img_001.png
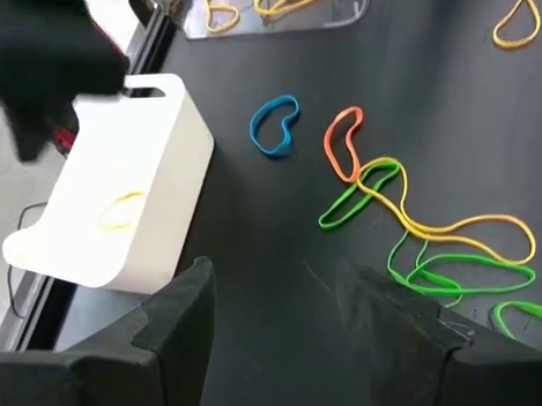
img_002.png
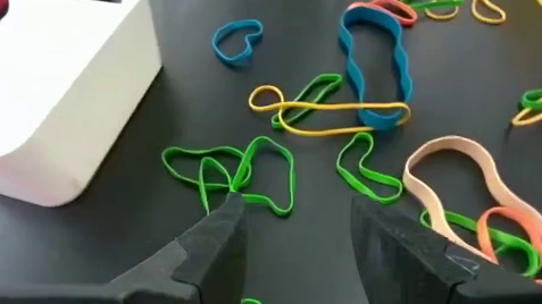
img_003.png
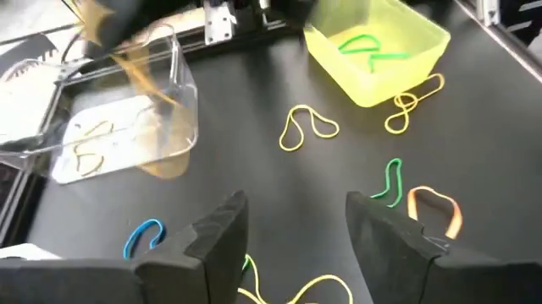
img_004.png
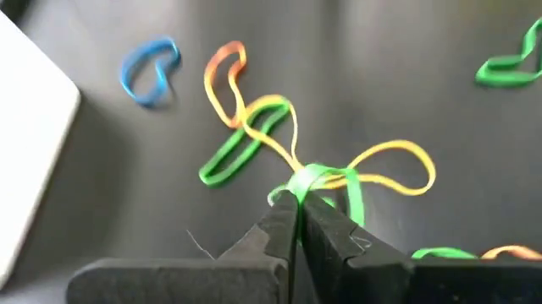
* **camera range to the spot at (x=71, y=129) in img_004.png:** 0.225 metres
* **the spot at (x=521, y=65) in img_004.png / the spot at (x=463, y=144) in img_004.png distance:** 0.079 metres
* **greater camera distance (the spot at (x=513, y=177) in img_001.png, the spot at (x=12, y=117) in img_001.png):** The spot at (x=513, y=177) in img_001.png
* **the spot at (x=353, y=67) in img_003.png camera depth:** 0.333 metres
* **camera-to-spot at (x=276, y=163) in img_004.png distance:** 0.189 metres
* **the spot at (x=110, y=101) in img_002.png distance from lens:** 0.288 metres
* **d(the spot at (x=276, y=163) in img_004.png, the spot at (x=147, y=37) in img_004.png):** 0.181 metres
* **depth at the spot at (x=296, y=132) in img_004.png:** 0.196 metres
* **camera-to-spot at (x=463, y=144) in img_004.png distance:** 0.177 metres
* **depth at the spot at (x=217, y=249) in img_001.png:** 0.342 metres
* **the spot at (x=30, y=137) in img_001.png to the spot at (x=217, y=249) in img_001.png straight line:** 0.181 metres
